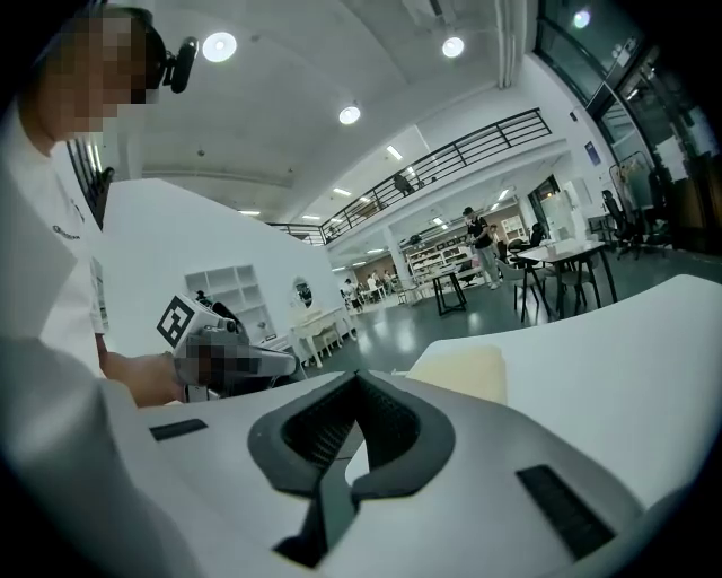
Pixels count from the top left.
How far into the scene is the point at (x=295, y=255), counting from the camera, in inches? 130.9 inches.
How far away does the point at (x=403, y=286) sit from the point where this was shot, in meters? 4.910 meters.
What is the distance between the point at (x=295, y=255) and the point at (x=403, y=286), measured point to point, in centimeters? 311.2 centimeters.
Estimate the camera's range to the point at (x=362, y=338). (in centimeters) 345.7 centimeters.
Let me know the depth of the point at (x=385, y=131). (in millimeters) 4311 millimeters.
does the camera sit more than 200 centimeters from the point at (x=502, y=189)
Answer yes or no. Yes.
